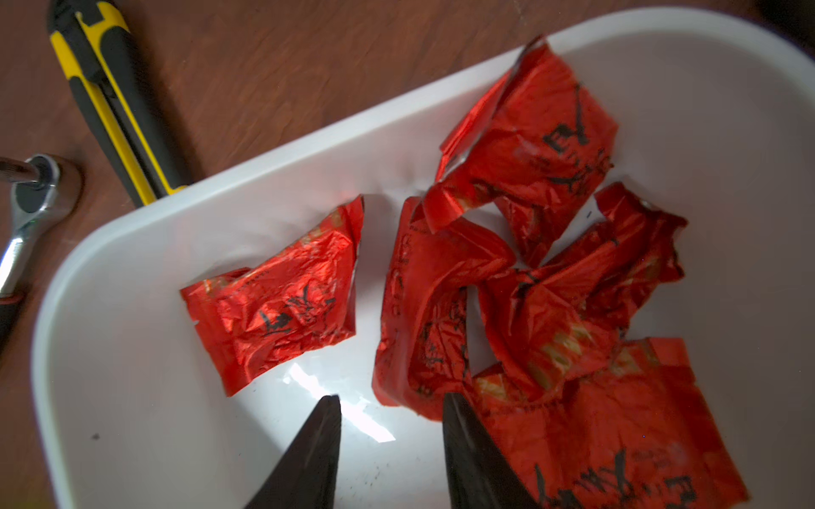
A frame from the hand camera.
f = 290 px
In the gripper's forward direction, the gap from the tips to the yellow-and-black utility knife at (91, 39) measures 12 cm.
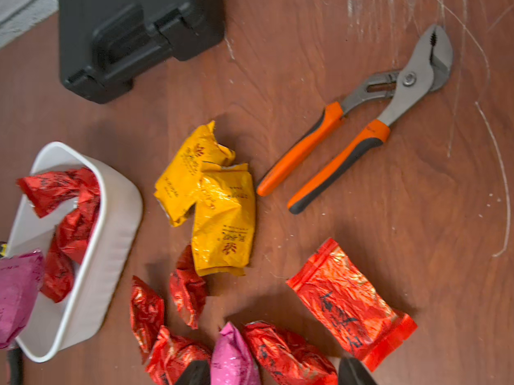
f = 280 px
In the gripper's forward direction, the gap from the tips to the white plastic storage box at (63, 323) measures 17 cm.
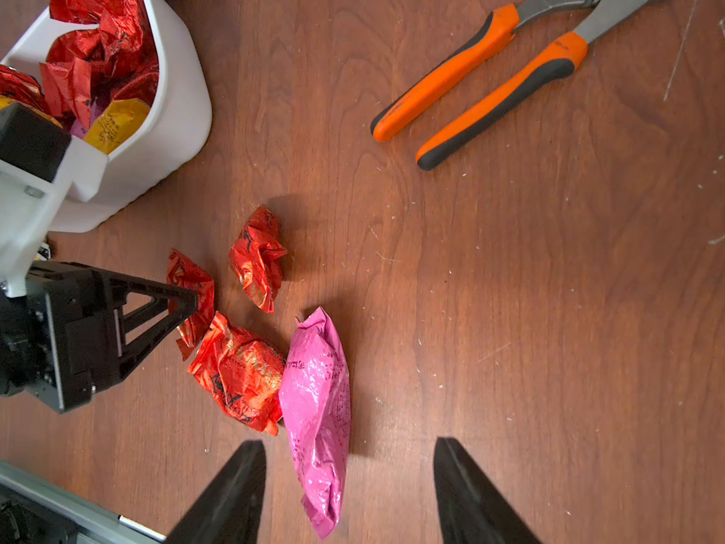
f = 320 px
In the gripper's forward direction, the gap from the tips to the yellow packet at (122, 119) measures 21 cm.
